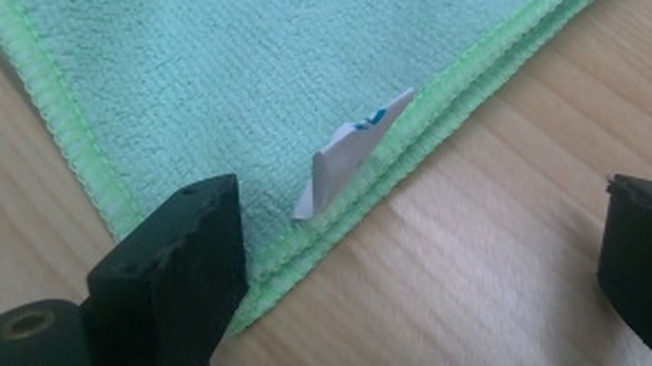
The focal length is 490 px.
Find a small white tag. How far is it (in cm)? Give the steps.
Location: (340, 157)
Endpoints: (292, 214), (383, 107)
Size in the image = √((383 - 292)² + (214 - 107)²) = 140 px
Physical size ≈ 2.7 cm
Distance from the camera = focal length × physical size / size in the image = 490 × 2.7 / 140 = 9.4 cm
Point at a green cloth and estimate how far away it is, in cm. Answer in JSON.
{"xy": [208, 32], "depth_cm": 10.8}
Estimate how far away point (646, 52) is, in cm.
12.4
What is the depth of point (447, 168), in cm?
11.2
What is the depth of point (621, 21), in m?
0.13
